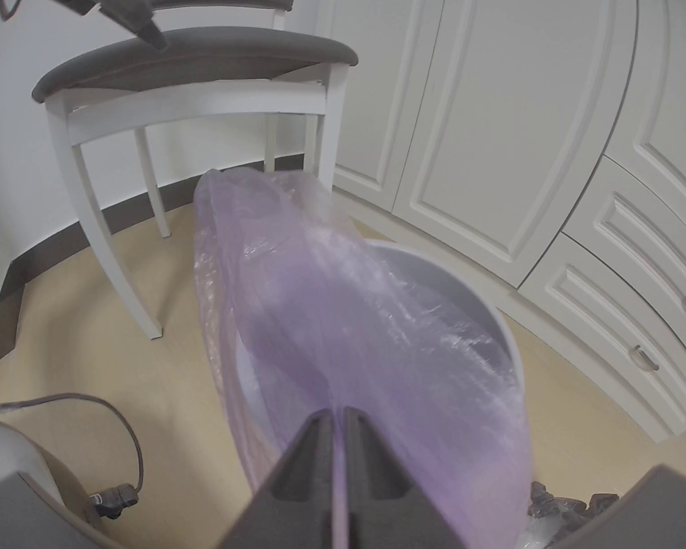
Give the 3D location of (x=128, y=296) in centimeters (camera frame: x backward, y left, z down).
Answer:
(-27.8, 33.4, 2.9)

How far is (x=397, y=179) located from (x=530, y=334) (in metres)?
0.554

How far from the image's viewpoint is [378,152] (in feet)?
2.012

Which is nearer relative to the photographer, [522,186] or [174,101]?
[174,101]

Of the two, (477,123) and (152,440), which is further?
(477,123)

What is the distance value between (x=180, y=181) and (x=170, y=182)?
0.115ft

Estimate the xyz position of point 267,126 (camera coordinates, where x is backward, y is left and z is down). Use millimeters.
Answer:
(-542, 194, -393)

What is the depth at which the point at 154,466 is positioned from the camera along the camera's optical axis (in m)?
0.202

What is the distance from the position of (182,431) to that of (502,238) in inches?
28.73

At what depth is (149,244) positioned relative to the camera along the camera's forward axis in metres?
0.552

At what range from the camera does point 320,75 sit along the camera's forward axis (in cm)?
24.7

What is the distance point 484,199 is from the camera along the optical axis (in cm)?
48.0

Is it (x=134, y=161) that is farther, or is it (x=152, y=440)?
(x=134, y=161)

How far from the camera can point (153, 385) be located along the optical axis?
0.292m

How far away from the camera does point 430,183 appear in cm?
55.4

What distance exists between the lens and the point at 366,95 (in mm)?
545

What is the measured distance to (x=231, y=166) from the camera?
2.615 feet

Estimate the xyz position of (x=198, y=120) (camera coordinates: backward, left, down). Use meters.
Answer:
(-0.620, 0.476, -0.527)

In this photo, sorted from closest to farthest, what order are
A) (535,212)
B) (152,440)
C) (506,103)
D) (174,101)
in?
1. (174,101)
2. (152,440)
3. (506,103)
4. (535,212)

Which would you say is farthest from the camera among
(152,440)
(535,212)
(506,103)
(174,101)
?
(535,212)

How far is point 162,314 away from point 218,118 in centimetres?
68.3

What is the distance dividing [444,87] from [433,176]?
21.3 cm

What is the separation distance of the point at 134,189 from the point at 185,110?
637mm
